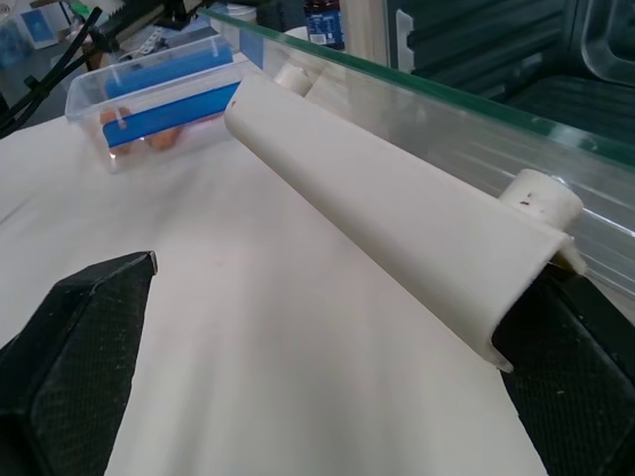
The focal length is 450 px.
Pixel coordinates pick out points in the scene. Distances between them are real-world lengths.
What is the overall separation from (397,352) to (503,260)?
0.549ft

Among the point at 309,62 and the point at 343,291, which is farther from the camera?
the point at 343,291

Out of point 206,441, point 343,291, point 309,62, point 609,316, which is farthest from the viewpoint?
point 343,291

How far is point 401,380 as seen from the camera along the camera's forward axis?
216 millimetres

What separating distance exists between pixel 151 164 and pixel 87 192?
0.065 m

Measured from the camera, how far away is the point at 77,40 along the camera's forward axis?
0.836 feet

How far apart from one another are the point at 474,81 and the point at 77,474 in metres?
0.304

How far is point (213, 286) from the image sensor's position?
0.292 meters

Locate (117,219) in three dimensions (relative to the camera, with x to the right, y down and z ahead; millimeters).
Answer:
(-170, -16, 376)

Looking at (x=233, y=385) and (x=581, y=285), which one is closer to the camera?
(x=581, y=285)

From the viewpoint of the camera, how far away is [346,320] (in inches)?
9.84

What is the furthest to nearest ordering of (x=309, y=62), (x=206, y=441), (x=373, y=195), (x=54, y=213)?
(x=54, y=213)
(x=206, y=441)
(x=309, y=62)
(x=373, y=195)

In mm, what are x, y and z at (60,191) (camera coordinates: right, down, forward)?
(-252, -45, 428)

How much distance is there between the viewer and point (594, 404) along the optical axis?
0.210ft

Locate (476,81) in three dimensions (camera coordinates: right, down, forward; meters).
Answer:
(0.104, -0.102, 0.300)

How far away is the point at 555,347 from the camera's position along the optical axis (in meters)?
0.071

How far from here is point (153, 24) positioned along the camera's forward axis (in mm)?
240

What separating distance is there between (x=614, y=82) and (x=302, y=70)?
0.269 metres

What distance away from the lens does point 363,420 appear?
204 millimetres

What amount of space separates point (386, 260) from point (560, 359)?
3.4 cm

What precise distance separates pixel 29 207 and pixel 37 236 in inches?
2.36

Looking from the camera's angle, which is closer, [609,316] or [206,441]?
[609,316]

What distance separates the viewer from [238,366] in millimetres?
239
